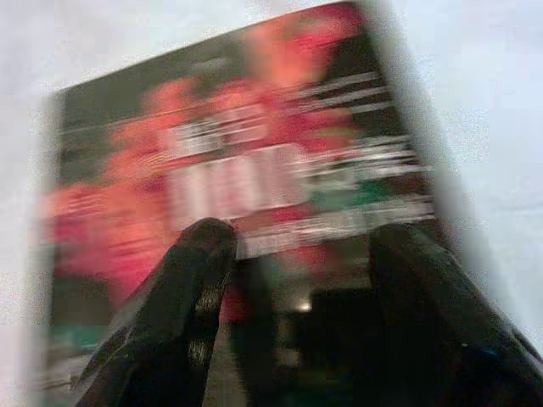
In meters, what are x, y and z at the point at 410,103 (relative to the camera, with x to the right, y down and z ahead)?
(0.047, -0.035, 0.116)

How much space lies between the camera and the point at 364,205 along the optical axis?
4.24 inches

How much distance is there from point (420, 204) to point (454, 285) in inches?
1.68

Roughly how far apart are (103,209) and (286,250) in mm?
71

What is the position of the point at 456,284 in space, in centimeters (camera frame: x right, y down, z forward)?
(3.6, 1.6, 6.7)

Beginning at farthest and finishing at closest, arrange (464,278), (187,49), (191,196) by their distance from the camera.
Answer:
1. (187,49)
2. (191,196)
3. (464,278)

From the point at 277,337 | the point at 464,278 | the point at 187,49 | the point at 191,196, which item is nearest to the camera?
the point at 464,278

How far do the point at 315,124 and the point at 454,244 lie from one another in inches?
2.33

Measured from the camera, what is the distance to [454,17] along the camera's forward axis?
130 millimetres

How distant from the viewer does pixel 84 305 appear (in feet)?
0.373

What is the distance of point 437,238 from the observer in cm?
10.2

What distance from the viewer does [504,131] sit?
0.113 metres

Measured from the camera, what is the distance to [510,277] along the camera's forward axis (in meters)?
0.099

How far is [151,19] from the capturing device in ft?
0.530

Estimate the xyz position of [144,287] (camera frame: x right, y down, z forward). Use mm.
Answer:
(-25, 16, 67)

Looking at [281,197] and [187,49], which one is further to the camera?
[187,49]

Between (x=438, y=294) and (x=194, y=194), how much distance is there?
85 millimetres

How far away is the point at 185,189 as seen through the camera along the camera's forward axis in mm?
123

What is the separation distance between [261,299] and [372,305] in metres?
0.033

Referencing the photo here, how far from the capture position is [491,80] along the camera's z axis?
120 mm

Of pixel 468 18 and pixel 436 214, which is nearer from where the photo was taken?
pixel 436 214

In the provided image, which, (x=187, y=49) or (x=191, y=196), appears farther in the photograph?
(x=187, y=49)

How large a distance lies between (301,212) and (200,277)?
0.166 feet
